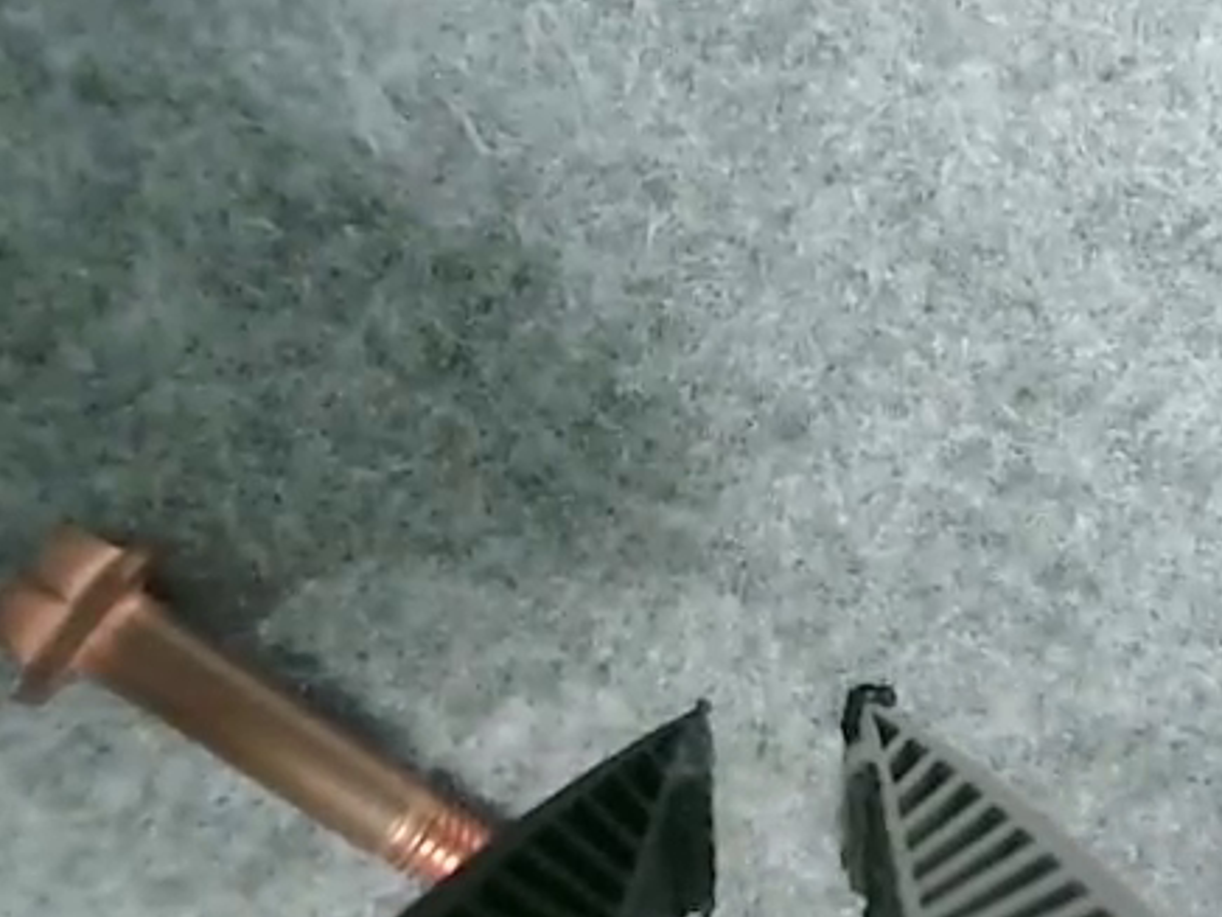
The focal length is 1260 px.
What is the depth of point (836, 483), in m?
0.164
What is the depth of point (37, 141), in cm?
13.8
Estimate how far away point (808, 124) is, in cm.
16.7
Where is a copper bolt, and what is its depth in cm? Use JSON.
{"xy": [206, 702], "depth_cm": 13.2}
